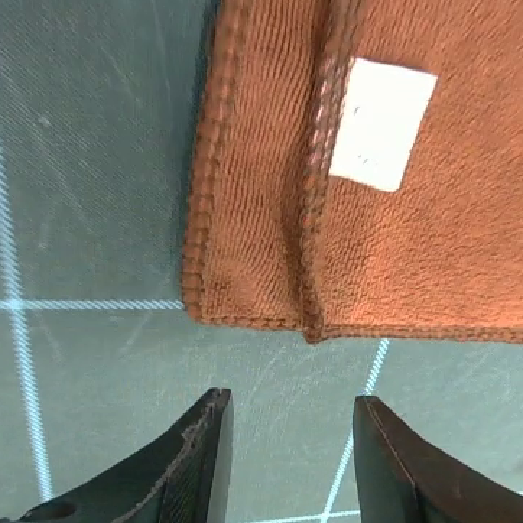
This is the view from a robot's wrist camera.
To center on the white label at x=385, y=123, the arm must translate right.
The distance between the camera and the white label at x=385, y=123 comes out to 0.123m.
